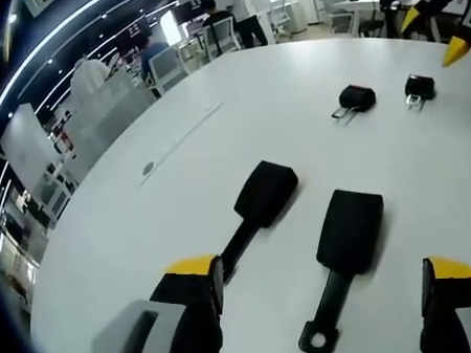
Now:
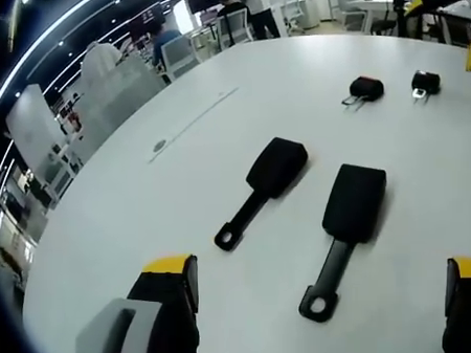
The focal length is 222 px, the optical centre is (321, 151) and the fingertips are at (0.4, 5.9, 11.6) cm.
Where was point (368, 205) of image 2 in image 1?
[365, 234]
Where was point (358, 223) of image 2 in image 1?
[355, 254]
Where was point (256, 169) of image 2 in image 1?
[244, 197]
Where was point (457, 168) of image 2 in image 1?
[459, 181]
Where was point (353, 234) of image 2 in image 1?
[350, 265]
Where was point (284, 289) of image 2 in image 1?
[280, 325]
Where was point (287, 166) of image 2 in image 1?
[276, 192]
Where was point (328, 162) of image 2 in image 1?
[320, 183]
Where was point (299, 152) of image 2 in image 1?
[288, 176]
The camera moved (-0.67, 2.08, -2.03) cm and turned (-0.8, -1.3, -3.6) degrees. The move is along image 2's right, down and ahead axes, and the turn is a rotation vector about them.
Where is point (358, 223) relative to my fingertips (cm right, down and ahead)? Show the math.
Match in image 1: (355, 254)
Lens distortion: too large to triangulate
Depth by eye ≈ 18.4 cm
Right of the camera ≈ 3.2 cm
Down from the camera ≈ 6.2 cm
Offset = (right, down, depth) - fingertips = (3.2, 6.2, 18.4) - (0.4, 5.9, 11.6) = (2.8, 0.3, 6.8) cm
Between the fingers? no
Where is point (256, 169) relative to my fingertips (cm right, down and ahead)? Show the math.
Match in image 1: (244, 197)
Lens distortion: too large to triangulate
Depth by eye ≈ 25.7 cm
Right of the camera ≈ -7.7 cm
Down from the camera ≈ 2.1 cm
Offset = (right, down, depth) - fingertips = (-7.7, 2.1, 25.7) - (0.4, 5.9, 11.6) = (-8.1, -3.8, 14.1) cm
Between the fingers? no
